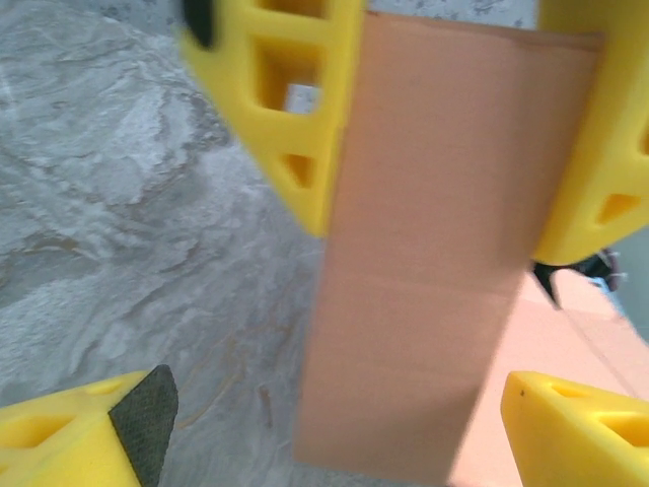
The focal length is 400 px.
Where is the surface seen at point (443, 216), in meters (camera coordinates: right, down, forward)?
(0.020, -0.005, 0.071)

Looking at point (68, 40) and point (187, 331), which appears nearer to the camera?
point (187, 331)

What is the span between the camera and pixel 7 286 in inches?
8.97

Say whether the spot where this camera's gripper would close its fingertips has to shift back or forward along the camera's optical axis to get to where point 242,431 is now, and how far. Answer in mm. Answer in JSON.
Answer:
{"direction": "forward", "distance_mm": 117}

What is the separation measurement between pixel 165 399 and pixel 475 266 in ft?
0.240

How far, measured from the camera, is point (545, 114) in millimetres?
62

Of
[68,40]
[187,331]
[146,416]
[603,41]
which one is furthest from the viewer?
[68,40]

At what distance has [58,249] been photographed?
10.04 inches

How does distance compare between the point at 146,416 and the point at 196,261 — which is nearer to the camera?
the point at 146,416

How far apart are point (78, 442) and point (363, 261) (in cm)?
5.5

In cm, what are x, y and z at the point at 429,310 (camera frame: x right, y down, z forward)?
(2.0, 1.3, 7.9)

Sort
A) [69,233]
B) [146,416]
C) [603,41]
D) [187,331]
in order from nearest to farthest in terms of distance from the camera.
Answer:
[603,41] → [146,416] → [187,331] → [69,233]

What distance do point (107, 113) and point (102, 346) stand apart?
25.4 cm

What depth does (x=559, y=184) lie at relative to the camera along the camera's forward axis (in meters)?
0.067

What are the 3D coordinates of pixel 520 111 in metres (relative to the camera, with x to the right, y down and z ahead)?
(0.030, -0.021, 0.063)

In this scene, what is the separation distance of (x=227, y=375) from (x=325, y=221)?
0.608 feet

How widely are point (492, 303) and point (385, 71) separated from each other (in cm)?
4.7

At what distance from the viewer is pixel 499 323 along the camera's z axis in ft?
0.258

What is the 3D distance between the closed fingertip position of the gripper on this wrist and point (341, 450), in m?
0.016

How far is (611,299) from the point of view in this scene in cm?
39.2

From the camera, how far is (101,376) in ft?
0.684

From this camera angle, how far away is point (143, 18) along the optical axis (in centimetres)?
55.4

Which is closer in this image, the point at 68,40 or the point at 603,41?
the point at 603,41

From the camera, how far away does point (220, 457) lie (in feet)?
0.649

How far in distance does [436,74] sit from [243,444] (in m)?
0.204

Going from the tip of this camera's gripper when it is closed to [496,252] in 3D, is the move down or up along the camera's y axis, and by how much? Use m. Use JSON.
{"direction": "up", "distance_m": 0.034}

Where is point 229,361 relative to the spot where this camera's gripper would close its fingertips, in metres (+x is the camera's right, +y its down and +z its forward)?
(-0.060, 0.035, 0.142)
